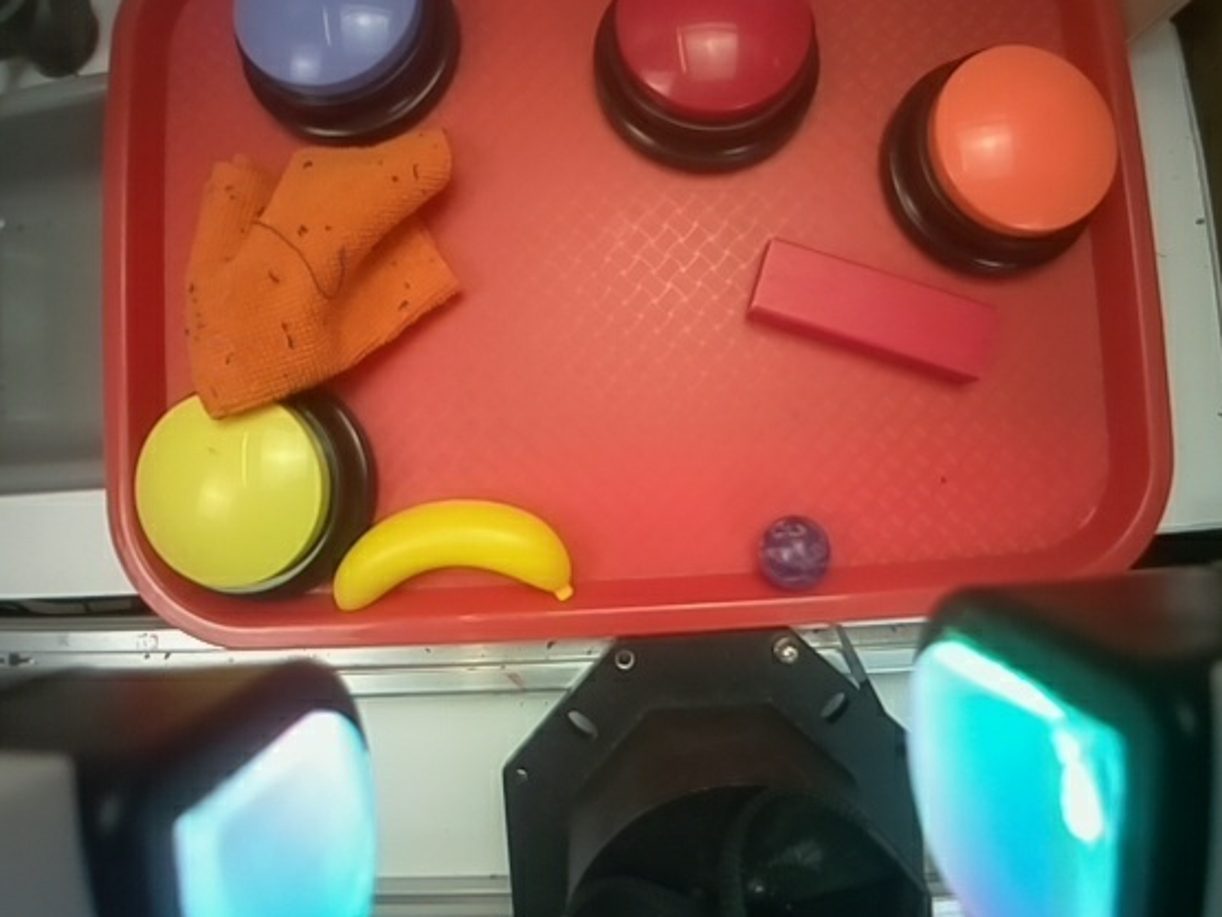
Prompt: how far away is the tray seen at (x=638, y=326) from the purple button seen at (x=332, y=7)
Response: 16.4 centimeters

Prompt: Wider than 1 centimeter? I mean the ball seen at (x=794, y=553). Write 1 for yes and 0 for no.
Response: 1

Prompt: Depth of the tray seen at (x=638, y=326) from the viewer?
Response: 28.6 centimeters

